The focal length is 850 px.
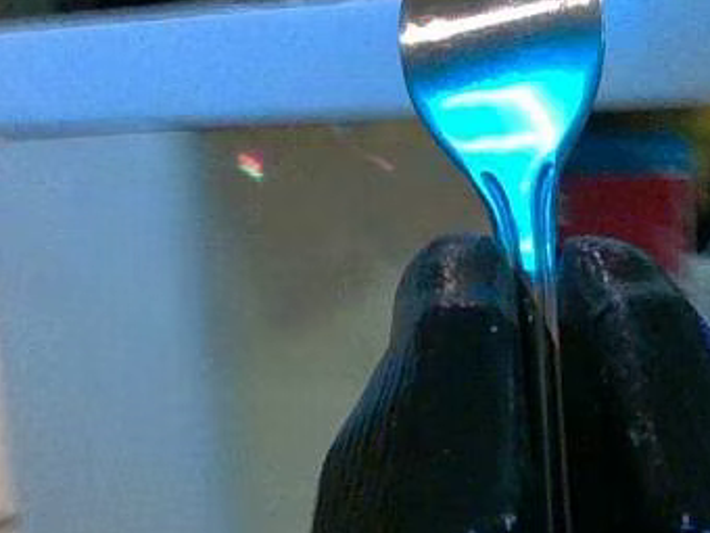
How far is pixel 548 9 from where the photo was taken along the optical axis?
107 mm

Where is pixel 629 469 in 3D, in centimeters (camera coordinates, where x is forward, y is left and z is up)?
(6.0, -2.0, -1.5)

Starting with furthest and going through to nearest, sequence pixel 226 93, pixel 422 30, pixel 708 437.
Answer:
1. pixel 226 93
2. pixel 422 30
3. pixel 708 437

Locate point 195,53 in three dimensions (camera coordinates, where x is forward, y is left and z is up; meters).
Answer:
(0.273, 0.050, 0.068)

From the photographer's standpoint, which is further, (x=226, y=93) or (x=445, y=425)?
(x=226, y=93)

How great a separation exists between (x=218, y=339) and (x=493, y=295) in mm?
219

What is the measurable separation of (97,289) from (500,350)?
0.254 m

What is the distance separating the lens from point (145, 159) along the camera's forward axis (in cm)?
28.9

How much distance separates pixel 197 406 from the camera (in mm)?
296

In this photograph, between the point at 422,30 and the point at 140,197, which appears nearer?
the point at 422,30

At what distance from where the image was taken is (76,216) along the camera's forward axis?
0.304m

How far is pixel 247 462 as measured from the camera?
0.307 metres

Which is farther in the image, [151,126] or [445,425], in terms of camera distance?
[151,126]

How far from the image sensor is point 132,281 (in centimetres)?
29.8

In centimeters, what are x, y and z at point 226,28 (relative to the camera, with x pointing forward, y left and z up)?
(26.7, 4.0, 7.5)

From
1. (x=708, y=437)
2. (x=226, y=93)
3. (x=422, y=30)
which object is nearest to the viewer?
(x=708, y=437)

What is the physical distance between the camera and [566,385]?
7.6 centimetres

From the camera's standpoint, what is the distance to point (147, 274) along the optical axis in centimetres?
29.5

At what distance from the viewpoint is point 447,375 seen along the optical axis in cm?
6.8

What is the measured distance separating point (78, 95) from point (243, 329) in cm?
9.6

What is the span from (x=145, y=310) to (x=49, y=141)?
0.068m

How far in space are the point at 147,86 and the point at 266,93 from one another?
0.042 meters

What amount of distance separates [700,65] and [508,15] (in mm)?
133
